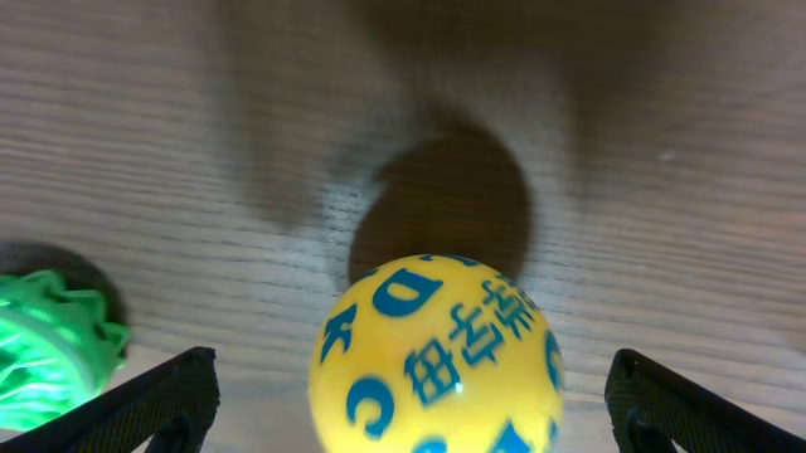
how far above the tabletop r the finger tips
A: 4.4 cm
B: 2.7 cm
A
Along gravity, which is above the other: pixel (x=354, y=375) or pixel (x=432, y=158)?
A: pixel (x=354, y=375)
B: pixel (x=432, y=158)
A
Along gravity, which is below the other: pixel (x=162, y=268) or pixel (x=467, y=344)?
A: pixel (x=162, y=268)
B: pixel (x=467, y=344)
A
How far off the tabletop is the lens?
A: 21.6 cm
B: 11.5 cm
B
